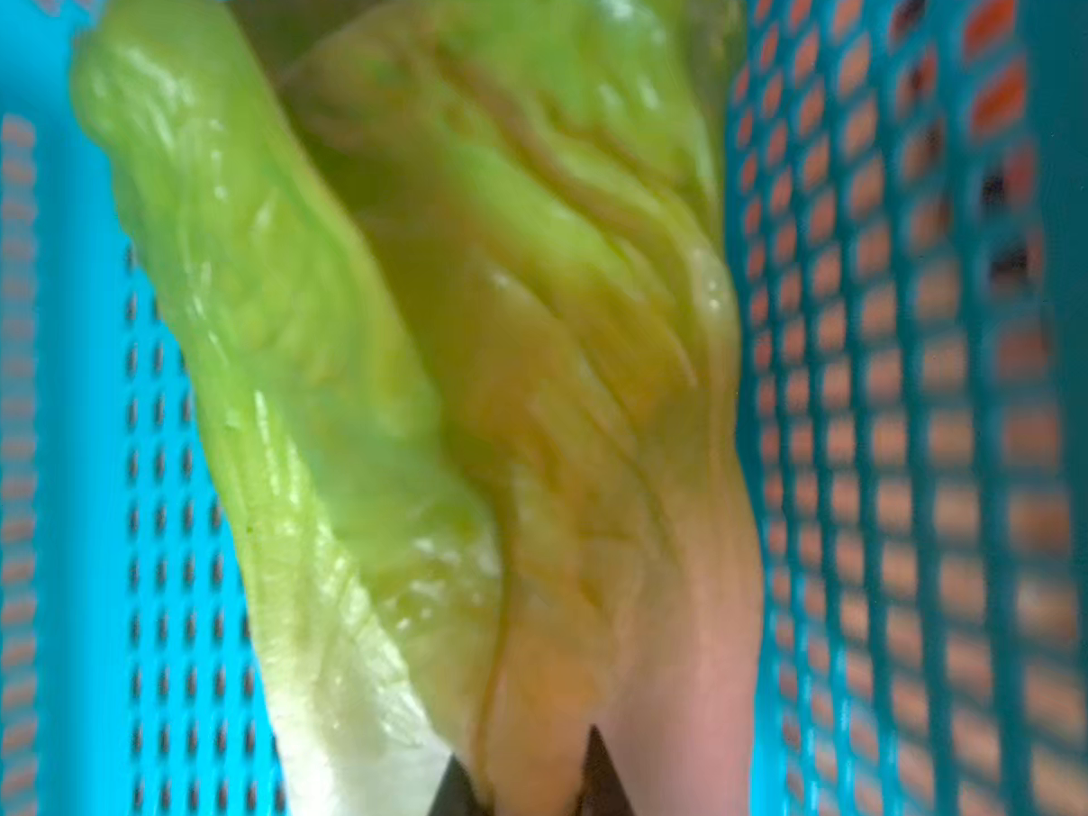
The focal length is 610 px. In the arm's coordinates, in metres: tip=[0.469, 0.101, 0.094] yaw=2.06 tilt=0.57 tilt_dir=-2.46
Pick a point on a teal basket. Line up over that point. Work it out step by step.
Teal basket: at (6, 478)
Going straight down, the gripper lands at: (535, 759)
Error right in the image ≈ -0.157 m
Error up in the image ≈ 0.039 m
Image right, in the arm's axes = (cos(yaw), sin(yaw)) = (cos(2.06), sin(2.06)) = (-0.470, 0.883)
Image up, in the arm's axes = (-sin(yaw), cos(yaw)) = (-0.883, -0.470)
Move = error right × image right + error up × image up = -0.157 × (-0.470, 0.883) + 0.039 × (-0.883, -0.470) = (0.039, -0.157) m
New position = tip + move = (0.469, 0.101) + (0.039, -0.157) = (0.508, -0.056) m
Length of the move = √(0.039² + (-0.157)²) = 0.162 m
Lined up before moving (within 0.02 m)? 0.162 ≥ 0.02, so no
